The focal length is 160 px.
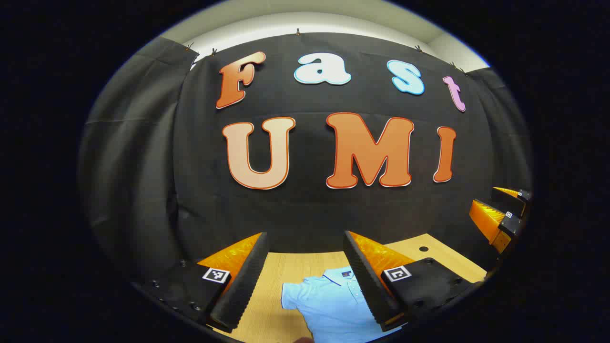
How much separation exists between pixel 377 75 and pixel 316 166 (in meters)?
0.54

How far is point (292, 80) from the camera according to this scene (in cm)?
50.1

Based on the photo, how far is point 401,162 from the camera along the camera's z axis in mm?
521

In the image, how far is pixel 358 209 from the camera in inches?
22.52

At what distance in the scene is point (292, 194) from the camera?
0.57 metres

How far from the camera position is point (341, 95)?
50.0cm

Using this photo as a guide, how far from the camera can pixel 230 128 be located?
1.796 feet

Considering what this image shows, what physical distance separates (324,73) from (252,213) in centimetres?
72.1

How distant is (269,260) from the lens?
0.57 metres

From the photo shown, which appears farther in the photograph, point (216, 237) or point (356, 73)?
point (216, 237)

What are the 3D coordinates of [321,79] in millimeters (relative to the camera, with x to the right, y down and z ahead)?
(66, -429, 491)

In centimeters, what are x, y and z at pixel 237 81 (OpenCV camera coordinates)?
(-30.5, -48.3, 51.4)

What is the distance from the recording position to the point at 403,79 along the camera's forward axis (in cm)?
46.6

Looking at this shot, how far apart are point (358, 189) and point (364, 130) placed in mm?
253

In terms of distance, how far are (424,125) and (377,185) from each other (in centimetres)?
38.5

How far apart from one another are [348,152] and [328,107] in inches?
7.98

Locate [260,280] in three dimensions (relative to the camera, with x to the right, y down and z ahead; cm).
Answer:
(-16.6, 45.2, 43.2)

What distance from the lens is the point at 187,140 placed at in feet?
1.70

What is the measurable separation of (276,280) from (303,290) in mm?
118
